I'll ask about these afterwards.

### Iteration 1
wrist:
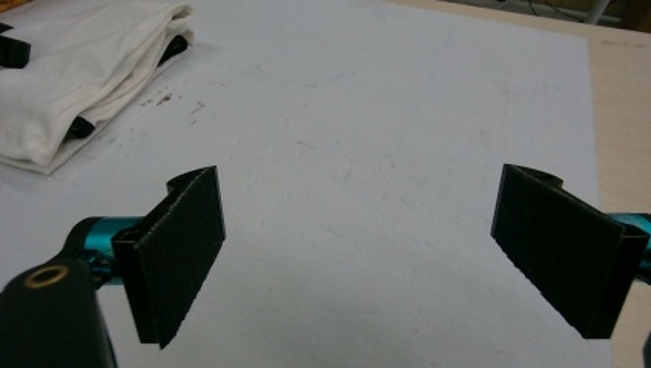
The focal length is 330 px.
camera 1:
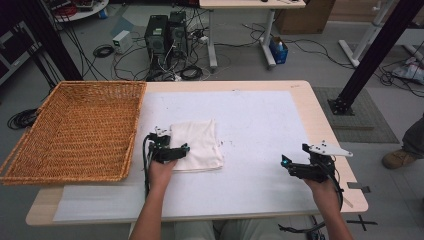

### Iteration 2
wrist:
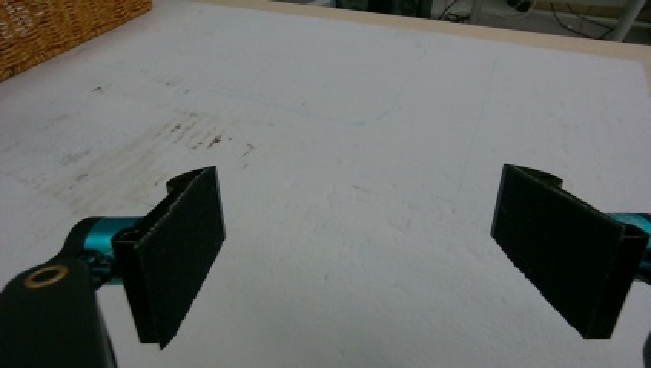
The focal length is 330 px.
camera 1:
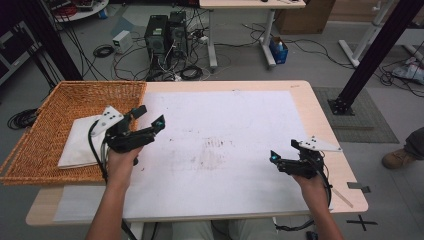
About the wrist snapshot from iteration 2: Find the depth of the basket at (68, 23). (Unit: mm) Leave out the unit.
410
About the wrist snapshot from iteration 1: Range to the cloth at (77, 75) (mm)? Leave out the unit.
256
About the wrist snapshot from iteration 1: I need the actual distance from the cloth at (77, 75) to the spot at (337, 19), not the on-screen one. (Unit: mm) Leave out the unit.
253
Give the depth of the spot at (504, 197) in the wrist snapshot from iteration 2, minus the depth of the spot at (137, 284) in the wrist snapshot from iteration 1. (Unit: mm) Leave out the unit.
32
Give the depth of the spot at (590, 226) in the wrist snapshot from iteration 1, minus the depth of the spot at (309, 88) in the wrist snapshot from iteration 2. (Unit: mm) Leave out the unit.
-253
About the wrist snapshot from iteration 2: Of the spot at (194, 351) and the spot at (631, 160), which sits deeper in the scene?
spot at (631, 160)
